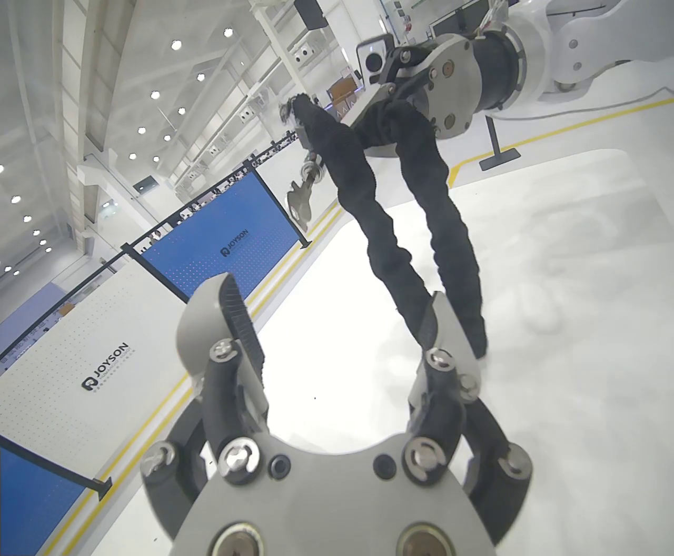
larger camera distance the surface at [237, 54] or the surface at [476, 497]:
the surface at [237, 54]
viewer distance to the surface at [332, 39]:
147 in
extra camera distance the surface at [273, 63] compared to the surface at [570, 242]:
155 in
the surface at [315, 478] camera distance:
2 in
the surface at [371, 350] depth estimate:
12 in
